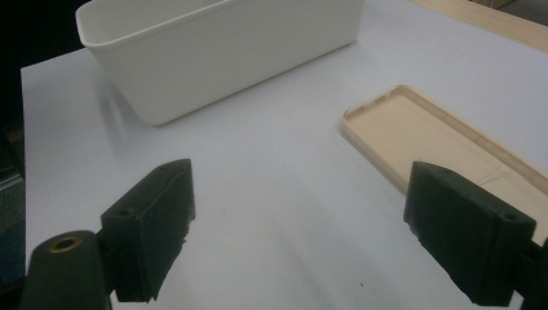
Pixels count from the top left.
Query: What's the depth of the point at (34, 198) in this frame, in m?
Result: 0.241
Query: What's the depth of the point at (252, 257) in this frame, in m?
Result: 0.190
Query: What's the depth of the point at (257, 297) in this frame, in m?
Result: 0.174
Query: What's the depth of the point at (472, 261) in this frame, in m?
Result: 0.071
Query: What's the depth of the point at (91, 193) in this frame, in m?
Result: 0.238
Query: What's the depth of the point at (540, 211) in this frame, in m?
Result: 0.184
